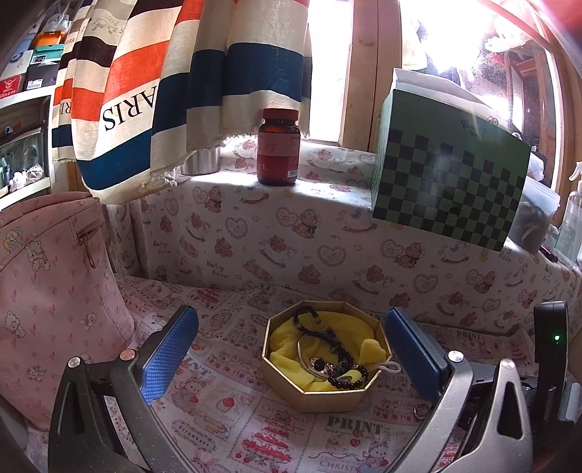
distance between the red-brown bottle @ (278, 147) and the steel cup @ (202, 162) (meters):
0.145
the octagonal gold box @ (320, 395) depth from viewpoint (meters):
0.141
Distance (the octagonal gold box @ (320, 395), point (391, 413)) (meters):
0.090
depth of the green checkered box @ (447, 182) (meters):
0.172
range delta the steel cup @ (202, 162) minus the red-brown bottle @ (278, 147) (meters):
0.066
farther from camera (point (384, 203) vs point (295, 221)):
point (295, 221)
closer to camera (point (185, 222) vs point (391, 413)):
point (391, 413)
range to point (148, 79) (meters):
0.220
